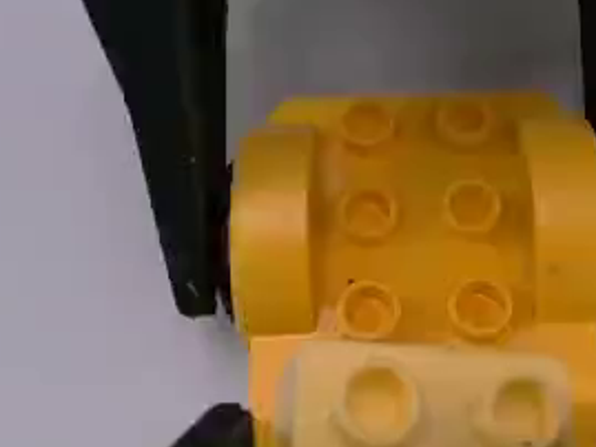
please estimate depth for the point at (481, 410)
3.7 in.
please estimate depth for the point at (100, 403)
6.0 in.
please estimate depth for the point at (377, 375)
3.9 in.
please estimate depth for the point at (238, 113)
6.9 in.
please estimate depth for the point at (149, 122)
4.9 in.
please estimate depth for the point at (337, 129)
5.3 in.
